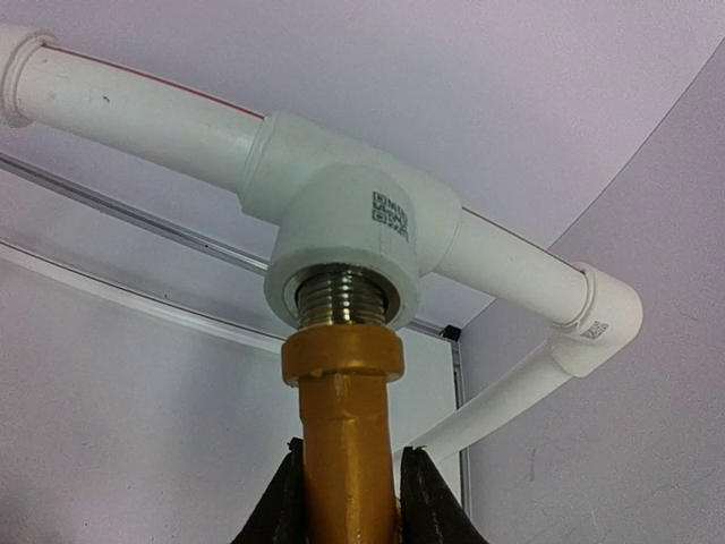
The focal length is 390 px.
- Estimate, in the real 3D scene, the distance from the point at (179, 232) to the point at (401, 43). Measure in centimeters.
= 43.1
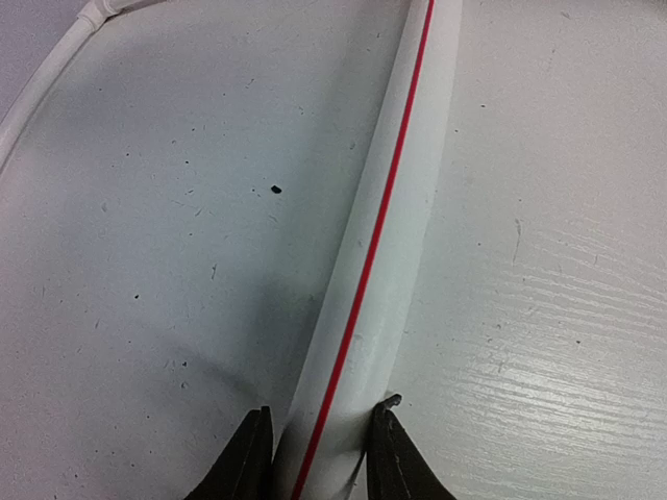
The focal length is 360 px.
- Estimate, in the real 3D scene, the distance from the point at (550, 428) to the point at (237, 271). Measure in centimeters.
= 12.5
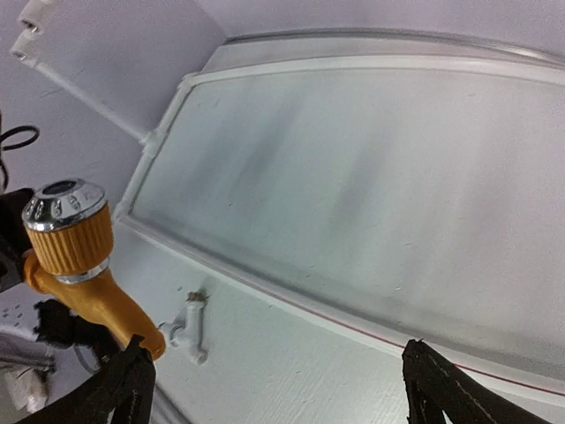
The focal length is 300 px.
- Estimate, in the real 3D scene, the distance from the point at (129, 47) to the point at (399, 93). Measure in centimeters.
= 59.5
